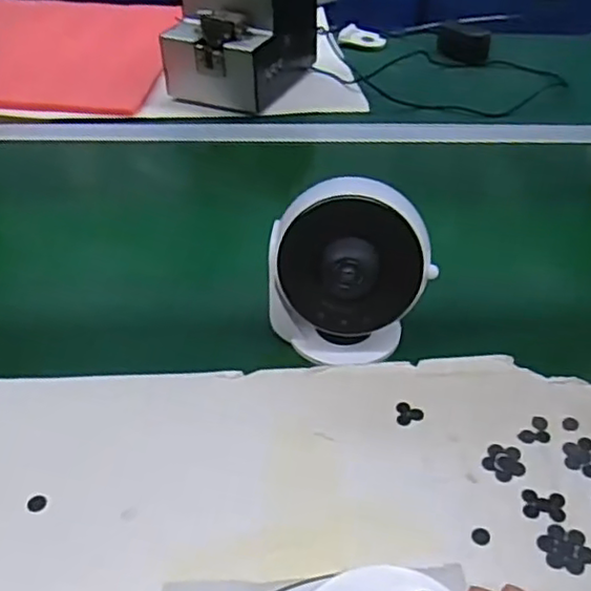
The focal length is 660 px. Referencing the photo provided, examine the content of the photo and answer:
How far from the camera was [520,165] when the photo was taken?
4.243 feet

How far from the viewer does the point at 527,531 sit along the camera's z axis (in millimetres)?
373

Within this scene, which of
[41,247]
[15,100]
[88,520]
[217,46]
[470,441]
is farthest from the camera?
[41,247]

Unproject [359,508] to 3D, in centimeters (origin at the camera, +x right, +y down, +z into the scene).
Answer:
(3.8, 12.7, 38.7)

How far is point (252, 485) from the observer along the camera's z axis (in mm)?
398

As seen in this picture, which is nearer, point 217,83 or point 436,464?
point 436,464

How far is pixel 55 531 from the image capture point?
379mm

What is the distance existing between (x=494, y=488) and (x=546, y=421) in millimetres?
67

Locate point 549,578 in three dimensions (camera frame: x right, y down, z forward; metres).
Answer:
(0.139, 0.155, 0.350)

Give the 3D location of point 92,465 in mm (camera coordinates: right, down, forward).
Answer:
(-123, 104, 408)

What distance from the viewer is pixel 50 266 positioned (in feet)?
4.27

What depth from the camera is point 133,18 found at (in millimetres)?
1109

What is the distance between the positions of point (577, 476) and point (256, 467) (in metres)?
0.20

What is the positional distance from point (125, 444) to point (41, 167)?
93.8cm

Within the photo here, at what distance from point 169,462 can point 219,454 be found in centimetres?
3.1

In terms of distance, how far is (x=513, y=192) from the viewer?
1.32 meters

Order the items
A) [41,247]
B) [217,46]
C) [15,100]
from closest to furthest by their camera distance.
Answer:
[217,46], [15,100], [41,247]

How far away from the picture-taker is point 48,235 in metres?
1.27

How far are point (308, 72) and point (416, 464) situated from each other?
654mm

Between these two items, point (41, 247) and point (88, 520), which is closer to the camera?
point (88, 520)

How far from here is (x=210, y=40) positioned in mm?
783

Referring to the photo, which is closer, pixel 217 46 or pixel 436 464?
pixel 436 464

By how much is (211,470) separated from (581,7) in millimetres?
1114
